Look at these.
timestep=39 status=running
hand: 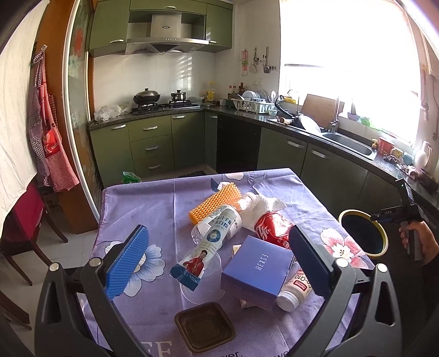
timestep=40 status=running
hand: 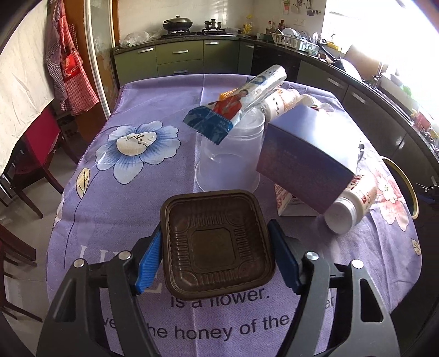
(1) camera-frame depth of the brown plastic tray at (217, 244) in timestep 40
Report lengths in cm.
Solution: 10.8 centimeters
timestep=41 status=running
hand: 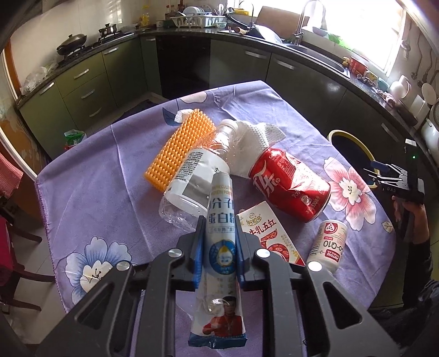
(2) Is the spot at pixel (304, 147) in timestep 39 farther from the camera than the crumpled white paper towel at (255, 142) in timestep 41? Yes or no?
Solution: Yes
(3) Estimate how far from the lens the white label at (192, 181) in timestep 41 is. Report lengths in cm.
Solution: 18.9 centimeters
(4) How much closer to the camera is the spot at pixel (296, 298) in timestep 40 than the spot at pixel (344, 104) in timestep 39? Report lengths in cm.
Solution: 90.2 centimeters
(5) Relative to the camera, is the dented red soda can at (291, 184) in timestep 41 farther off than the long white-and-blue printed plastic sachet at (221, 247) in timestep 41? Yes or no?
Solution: Yes
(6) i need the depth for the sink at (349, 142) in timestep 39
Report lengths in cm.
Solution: 96.1 centimeters
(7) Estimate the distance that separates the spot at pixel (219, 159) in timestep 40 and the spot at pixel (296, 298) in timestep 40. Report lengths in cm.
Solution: 15.7 centimeters
